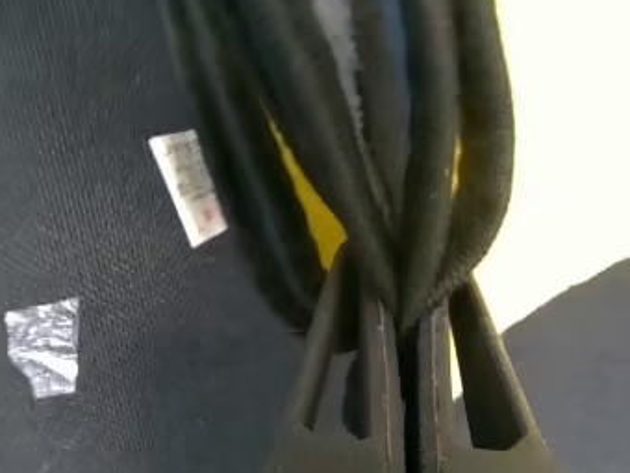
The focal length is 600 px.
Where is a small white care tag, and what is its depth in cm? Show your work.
Pixel: (175, 145)
Edge pixels: (171, 134), (212, 238)
Size in pixels = sqrt((212 - 171)^2 + (238 - 134)^2) = 112 px
Physical size ≈ 2.8 cm
Depth = focal length * physical size / size in pixels = 600 * 2.8 / 112 = 15.0 cm
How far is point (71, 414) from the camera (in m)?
0.155
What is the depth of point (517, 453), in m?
0.089
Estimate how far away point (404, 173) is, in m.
0.108
